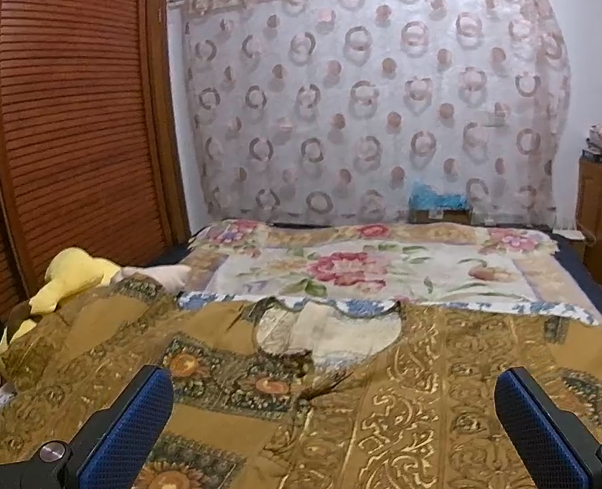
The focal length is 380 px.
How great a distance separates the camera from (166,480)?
0.234 metres

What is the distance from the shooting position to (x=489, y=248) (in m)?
1.230

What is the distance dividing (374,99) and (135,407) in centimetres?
208.2

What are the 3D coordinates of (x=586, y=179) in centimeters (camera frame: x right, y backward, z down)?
(152.1, -167.2, -37.2)

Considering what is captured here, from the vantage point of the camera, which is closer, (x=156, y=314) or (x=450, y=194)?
(x=156, y=314)

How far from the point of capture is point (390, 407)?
285 mm

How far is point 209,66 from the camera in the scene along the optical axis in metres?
2.126

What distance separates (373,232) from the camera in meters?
1.455

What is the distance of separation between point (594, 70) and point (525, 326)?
2.070 metres

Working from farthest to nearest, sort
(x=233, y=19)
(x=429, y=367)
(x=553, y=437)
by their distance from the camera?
(x=233, y=19)
(x=429, y=367)
(x=553, y=437)

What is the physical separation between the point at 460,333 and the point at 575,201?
6.610 ft

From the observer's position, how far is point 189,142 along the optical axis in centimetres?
232.7

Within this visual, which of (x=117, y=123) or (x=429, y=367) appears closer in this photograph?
(x=429, y=367)

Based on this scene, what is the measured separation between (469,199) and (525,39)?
957 mm

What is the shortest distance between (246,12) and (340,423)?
2.270m

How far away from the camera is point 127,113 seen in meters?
1.213

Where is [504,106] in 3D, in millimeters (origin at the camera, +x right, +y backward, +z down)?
(1045, -1750, -740)

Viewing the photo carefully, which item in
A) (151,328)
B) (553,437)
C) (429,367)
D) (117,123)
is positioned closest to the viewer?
(553,437)

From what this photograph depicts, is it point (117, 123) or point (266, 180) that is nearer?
point (117, 123)

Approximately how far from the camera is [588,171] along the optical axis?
64.43 inches

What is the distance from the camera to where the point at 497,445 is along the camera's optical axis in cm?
22.5

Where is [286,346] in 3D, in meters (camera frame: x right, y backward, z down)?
(-0.015, -0.380, 0.101)

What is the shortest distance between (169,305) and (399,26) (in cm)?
191.8
